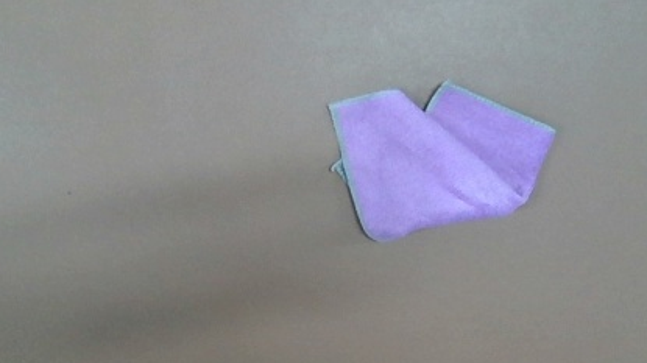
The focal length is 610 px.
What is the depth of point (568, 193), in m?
0.57
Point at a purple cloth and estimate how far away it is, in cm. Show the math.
Pixel: (454, 161)
Opposite edges: (342, 175), (552, 129)
Apparent size = √((552 − 342)² + (175 − 129)²) = 215 px
Real size ≈ 19.7 cm
Depth = focal length × real size / apparent size = 610 × 19.7 / 215 = 55.9 cm
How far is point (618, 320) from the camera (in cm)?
59.8
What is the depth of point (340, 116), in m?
0.55
